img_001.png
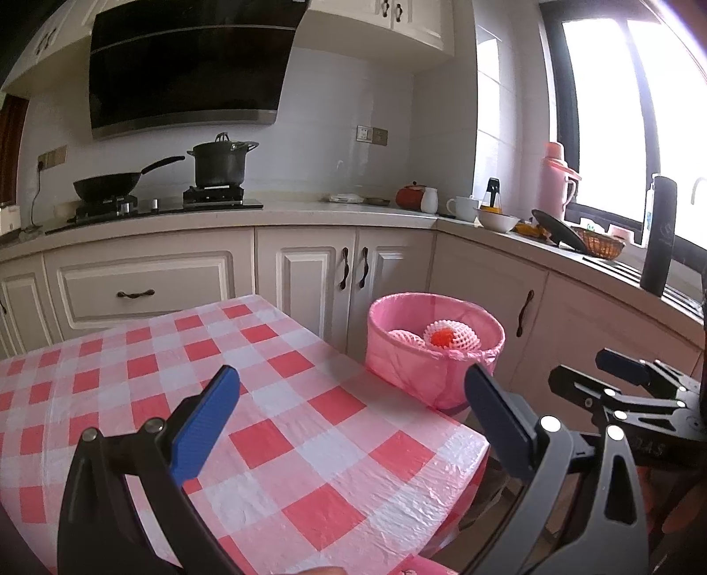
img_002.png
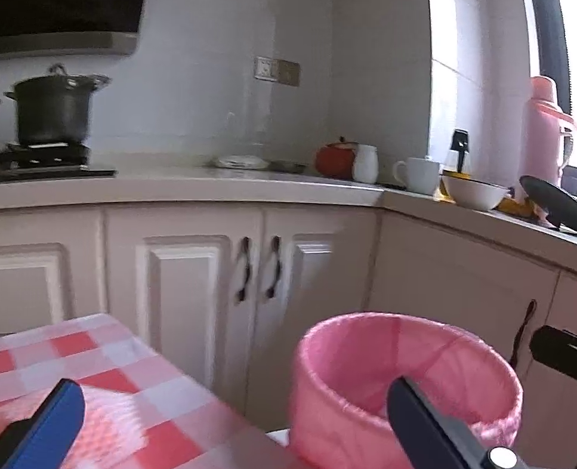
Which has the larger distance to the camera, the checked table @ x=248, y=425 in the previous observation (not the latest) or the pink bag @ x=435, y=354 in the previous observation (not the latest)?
pink bag
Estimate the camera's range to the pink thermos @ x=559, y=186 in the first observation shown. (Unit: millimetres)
736
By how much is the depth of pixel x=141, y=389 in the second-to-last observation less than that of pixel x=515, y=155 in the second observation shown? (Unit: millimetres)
762
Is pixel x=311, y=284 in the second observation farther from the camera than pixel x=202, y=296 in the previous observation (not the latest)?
yes
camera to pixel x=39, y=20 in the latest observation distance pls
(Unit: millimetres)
723
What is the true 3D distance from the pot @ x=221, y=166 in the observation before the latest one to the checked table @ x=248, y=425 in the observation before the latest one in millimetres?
816
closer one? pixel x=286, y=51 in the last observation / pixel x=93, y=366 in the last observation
pixel x=93, y=366 in the last observation
